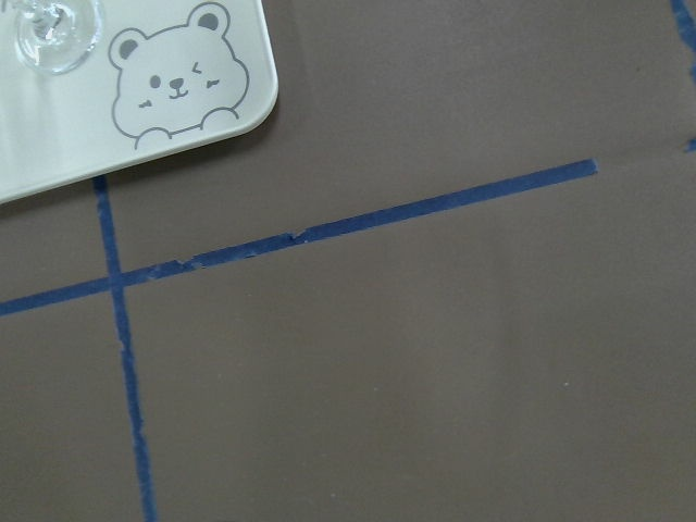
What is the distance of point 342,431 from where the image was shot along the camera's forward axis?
0.32 meters

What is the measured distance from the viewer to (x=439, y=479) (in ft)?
1.01

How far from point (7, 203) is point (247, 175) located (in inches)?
7.38

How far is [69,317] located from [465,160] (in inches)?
11.63

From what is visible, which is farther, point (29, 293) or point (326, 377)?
point (29, 293)

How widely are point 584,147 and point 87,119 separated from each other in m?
0.34

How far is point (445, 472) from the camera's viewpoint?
30.9 cm

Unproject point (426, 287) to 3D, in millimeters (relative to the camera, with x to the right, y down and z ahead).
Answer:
(49, 18, 320)

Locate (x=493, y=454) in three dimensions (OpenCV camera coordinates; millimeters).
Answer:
(87, 118, 306)

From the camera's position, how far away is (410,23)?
0.34 metres

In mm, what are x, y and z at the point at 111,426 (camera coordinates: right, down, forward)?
(-164, 115, 345)

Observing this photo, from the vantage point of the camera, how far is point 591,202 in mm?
308

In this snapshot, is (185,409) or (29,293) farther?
(29,293)

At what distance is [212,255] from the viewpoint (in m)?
0.34

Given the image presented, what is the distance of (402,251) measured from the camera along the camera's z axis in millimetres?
324

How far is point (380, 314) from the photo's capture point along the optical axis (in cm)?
32.3

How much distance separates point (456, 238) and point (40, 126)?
313 mm

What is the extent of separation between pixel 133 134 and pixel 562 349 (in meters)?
0.32

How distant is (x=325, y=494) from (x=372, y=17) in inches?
12.40

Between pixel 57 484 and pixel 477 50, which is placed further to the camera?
pixel 57 484

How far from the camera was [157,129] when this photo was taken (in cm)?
35.5
